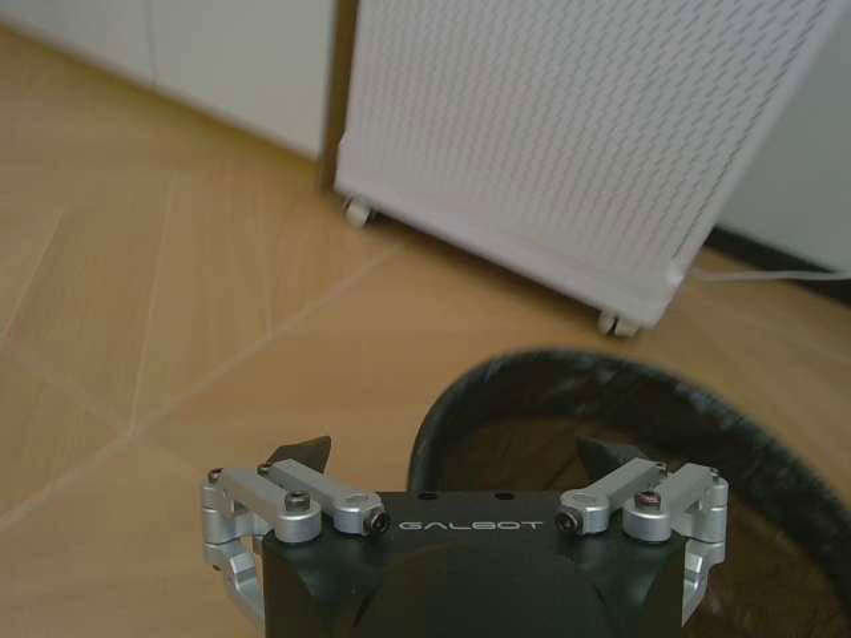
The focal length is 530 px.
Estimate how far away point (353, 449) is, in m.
0.554
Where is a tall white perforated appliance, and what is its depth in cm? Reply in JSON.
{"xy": [572, 140], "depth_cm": 66.6}
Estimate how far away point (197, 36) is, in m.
0.906
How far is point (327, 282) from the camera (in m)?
0.766
